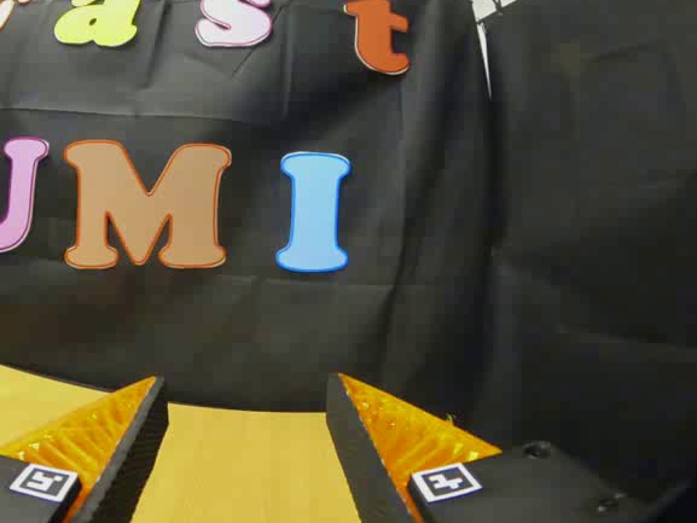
what is distance of the spot at pixel (456, 141) to the camera 1011 mm
What's the distance from my viewpoint to the spot at pixel (248, 7)? 913 mm
If you measured straight from the spot at pixel (110, 11) to the spot at pixel (344, 59) with a ruler, what would you get? 702 mm
What is the direct line distance between the spot at pixel (108, 45) and the spot at pixel (314, 224)? 780 mm
What's the length of the vector from the spot at pixel (406, 103) to the spot at pixel (248, 7)? 558 mm
Give me the depth of the spot at pixel (406, 103). 995 mm
What distance separates the spot at pixel (344, 59) from the camera? 961 mm
